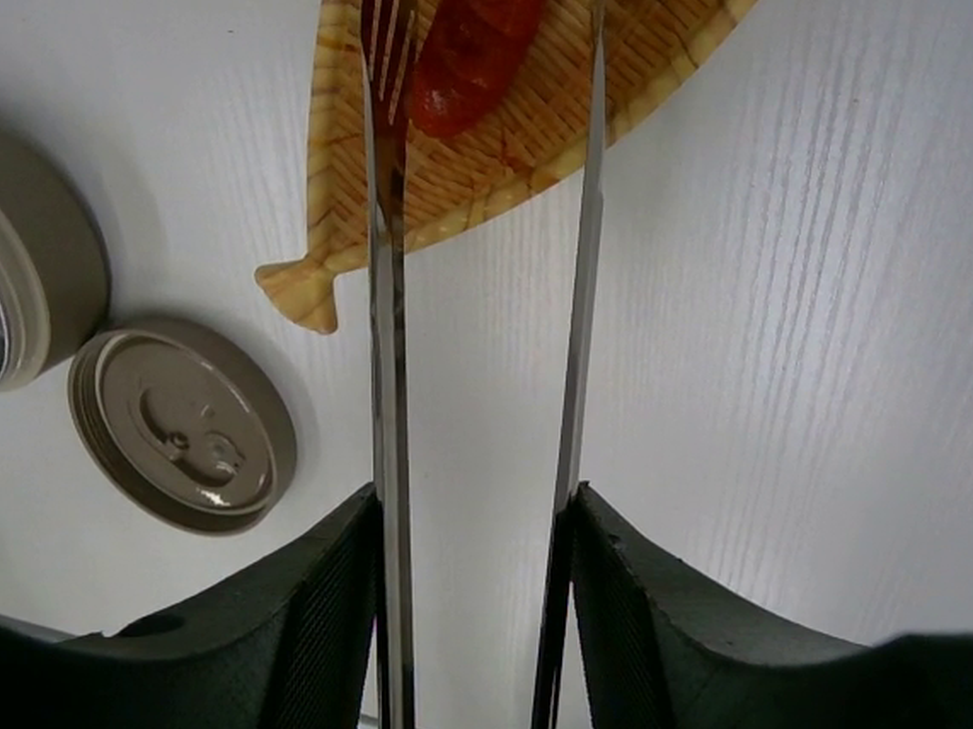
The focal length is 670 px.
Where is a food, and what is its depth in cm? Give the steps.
Pixel: (484, 24)
Opposite edges: (428, 36), (516, 69)
Size in pixels = √((516 - 428)² + (69 - 36)²) = 94 px
Real size ≈ 2.7 cm
Depth = focal length · real size / size in pixels = 670 · 2.7 / 94 = 19.2 cm
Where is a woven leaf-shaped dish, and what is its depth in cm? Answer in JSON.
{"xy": [663, 26], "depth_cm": 18.1}
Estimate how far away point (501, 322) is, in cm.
26.0
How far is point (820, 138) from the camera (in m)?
0.20
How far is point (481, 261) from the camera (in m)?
0.25
